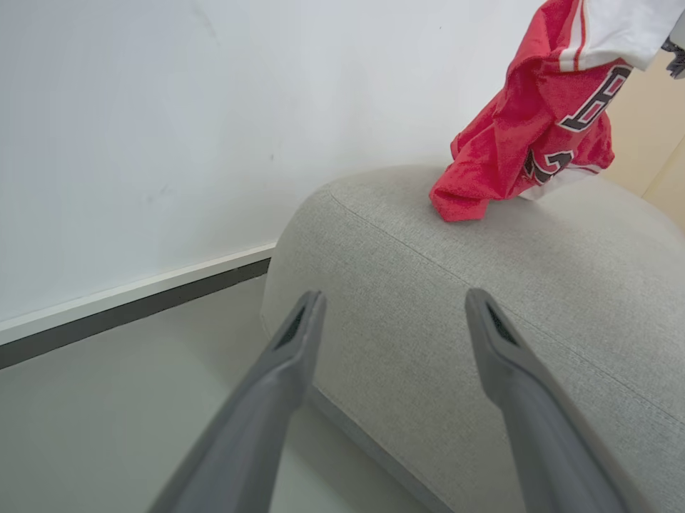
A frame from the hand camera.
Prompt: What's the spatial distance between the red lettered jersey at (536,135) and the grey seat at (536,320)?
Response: 16.8 centimeters

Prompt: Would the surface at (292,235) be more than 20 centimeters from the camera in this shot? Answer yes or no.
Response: yes

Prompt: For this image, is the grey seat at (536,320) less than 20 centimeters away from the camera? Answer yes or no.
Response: no

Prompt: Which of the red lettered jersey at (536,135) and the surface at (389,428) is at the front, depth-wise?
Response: the red lettered jersey at (536,135)

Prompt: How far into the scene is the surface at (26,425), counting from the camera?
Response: 41.3 centimeters

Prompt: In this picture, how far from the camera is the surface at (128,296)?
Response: 54.2 centimeters

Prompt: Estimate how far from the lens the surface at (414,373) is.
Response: 32.2 centimeters

